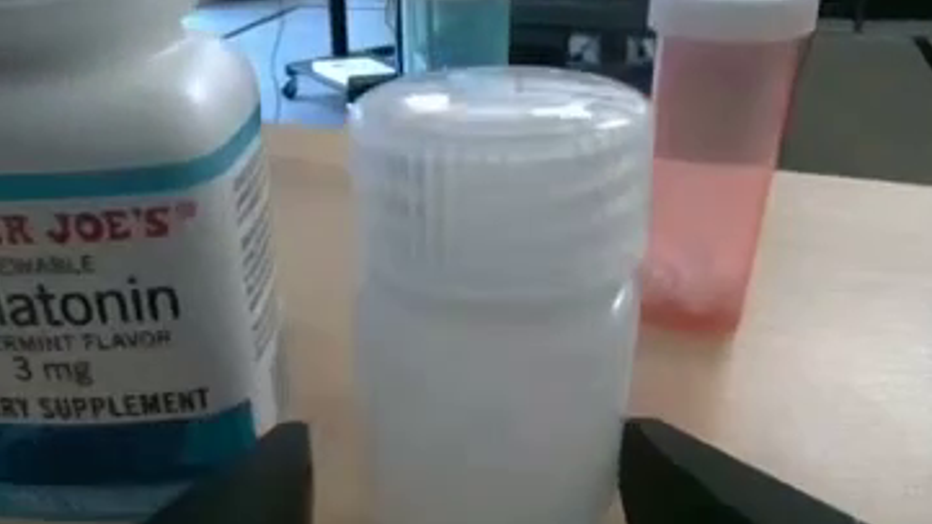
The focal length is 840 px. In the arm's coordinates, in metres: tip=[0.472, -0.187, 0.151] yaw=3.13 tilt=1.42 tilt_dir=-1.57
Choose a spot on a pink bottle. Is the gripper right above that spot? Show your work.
Pink bottle: pixel (721, 153)
Where the gripper would land: (482, 453)
Offset right in the image ≈ 0.046 m
Offset up in the image ≈ 0.057 m
Image right, in the arm's axes = (cos(yaw), sin(yaw)) = (cos(3.13), sin(3.13)) = (-1.000, 0.012)
Image up, in the arm's axes = (-sin(yaw), cos(yaw)) = (-0.012, -1.000)
Move = offset right * image right + offset up * image up = 0.046 * (-1.000, 0.012) + 0.057 * (-0.012, -1.000) = (-0.047, -0.056) m
New position = tip + move = (0.472, -0.187) + (-0.047, -0.056) = (0.425, -0.243) m
Length of the move = sqrt((-0.047)^2 + (-0.056)^2) = 0.073 m
Lined up (within 0.02 m)? 0.073 >= 0.02, so no
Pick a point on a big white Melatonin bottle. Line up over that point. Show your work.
Big white Melatonin bottle: pixel (27, 194)
Where the gripper would land: (482, 453)
Offset right in the image ≈ -0.049 m
Offset up in the image ≈ -0.002 m
Image right, in the arm's axes = (cos(yaw), sin(yaw)) = (cos(3.13), sin(3.13)) = (-1.000, 0.012)
Image up, in the arm's axes = (-sin(yaw), cos(yaw)) = (-0.012, -1.000)
Move = offset right * image right + offset up * image up = -0.049 * (-1.000, 0.012) + (-0.002) * (-0.012, -1.000) = (0.049, 0.001) m
New position = tip + move = (0.472, -0.187) + (0.049, 0.001) = (0.521, -0.186) m
Length of the move = sqrt(0.049^2 + 0.001^2) = 0.049 m
Lined up before moving (within 0.02 m)? 0.049 >= 0.02, so no
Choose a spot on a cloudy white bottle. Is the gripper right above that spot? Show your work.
Cloudy white bottle: pixel (494, 336)
Where the gripper would land: (482, 453)
Offset right in the image ≈ 0.000 m
Offset up in the image ≈ -0.015 m, ignoring height (the point only appears above the landing spot because of the viewpoint)
Image right, in the arm's axes = (cos(yaw), sin(yaw)) = (cos(3.13), sin(3.13)) = (-1.000, 0.012)
Image up, in the arm's axes = (-sin(yaw), cos(yaw)) = (-0.012, -1.000)
Move = offset right * image right + offset up * image up = 0.000 * (-1.000, 0.012) + (-0.015) * (-0.012, -1.000) = (0.000, 0.015) m
New position = tip + move = (0.472, -0.187) + (0.000, 0.015) = (0.472, -0.172) m
Length of the move = sqrt(0.000^2 + 0.015^2) = 0.015 m
Lined up (within 0.02 m)? 0.015 < 0.02, so yes
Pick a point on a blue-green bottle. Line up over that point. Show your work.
Blue-green bottle: pixel (455, 6)
Where the gripper would land: (482, 453)
Offset right in the image ≈ 0.002 m
Offset up in the image ≈ 0.095 m
Image right, in the arm's axes = (cos(yaw), sin(yaw)) = (cos(3.13), sin(3.13)) = (-1.000, 0.012)
Image up, in the arm's axes = (-sin(yaw), cos(yaw)) = (-0.012, -1.000)
Move = offset right * image right + offset up * image up = 0.002 * (-1.000, 0.012) + 0.095 * (-0.012, -1.000) = (-0.003, -0.095) m
New position = tip + move = (0.472, -0.187) + (-0.003, -0.095) = (0.469, -0.282) m
Length of the move = sqrt((-0.003)^2 + (-0.095)^2) = 0.095 m
Lined up before moving (within 0.02 m)? 0.095 >= 0.02, so no
